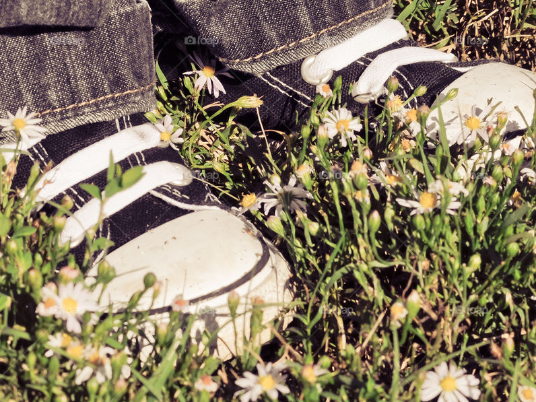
[request] At what distance from the camera does the sneaker seen at (411, 73) appear in centimetres? No need to be exact. Return JSON.
[reply] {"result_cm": 37}
[request] what's the real distance the white daisy seen at (428, 203) to pixel (248, 265)
I need it in centimetres. No need to be exact. Return JSON.
[reply] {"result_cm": 6}
[request] Of the white daisy seen at (428, 203) and the white rubber toe cap seen at (511, 99), is the latter farther from the camera? Return JSON.
[reply] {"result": true}
[request] Roughly how far is the white rubber toe cap seen at (511, 99) from the sneaker seen at (411, 73) in the actual scene in centimetres? No need to be exact. Return JSON.
[reply] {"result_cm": 4}
[request] Pixel (220, 304) is less than 50 centimeters from camera, true? Return JSON.
[reply] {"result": true}
[request] What's the camera depth reading for pixel (77, 62) in centimetres? No need to be exact. Return JSON.
[reply] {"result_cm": 32}
[request] Estimate how far from the lens pixel (248, 265) is. I need it in centimetres. No need to be exact. Return JSON.
[reply] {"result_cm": 31}
